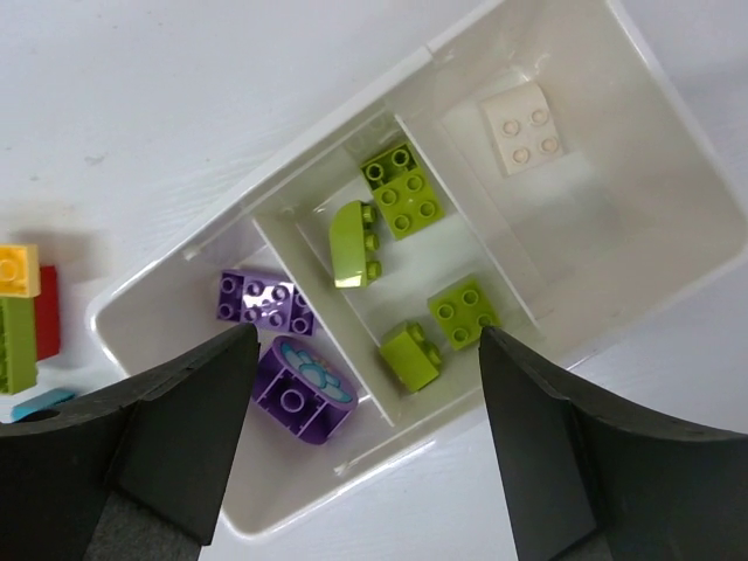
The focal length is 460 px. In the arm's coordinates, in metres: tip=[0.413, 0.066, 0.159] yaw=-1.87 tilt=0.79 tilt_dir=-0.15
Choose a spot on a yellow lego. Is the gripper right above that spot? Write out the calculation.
Yellow lego: pixel (19, 260)
Going straight down, the gripper lands at: (409, 288)
Offset right in the image ≈ -0.233 m
Offset up in the image ≈ 0.018 m
Image right, in the arm's axes = (cos(yaw), sin(yaw)) = (cos(-1.87), sin(-1.87)) = (-0.295, -0.956)
Image up, in the arm's axes = (-sin(yaw), cos(yaw)) = (0.956, -0.295)
Move = offset right · image right + offset up · image up = -0.233 · (-0.295, -0.956) + 0.018 · (0.956, -0.295) = (0.086, 0.217) m
Target = tip + move = (0.413, 0.066) + (0.086, 0.217) = (0.499, 0.283) m
Length of the move = √(0.086² + 0.217²) = 0.233 m
Lined up (within 0.02 m)? 0.233 ≥ 0.02, so no
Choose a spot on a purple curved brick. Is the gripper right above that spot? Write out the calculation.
Purple curved brick: pixel (310, 397)
Going straight down, the gripper lands at: (409, 288)
Offset right in the image ≈ -0.051 m
Offset up in the image ≈ -0.059 m
Image right, in the arm's axes = (cos(yaw), sin(yaw)) = (cos(-1.87), sin(-1.87)) = (-0.295, -0.956)
Image up, in the arm's axes = (-sin(yaw), cos(yaw)) = (0.956, -0.295)
Move = offset right · image right + offset up · image up = -0.051 · (-0.295, -0.956) + (-0.059) · (0.956, -0.295) = (-0.041, 0.066) m
Target = tip + move = (0.413, 0.066) + (-0.041, 0.066) = (0.372, 0.132) m
Length of the move = √((-0.041)² + 0.066²) = 0.078 m
Lined up (within 0.02 m)? 0.078 ≥ 0.02, so no
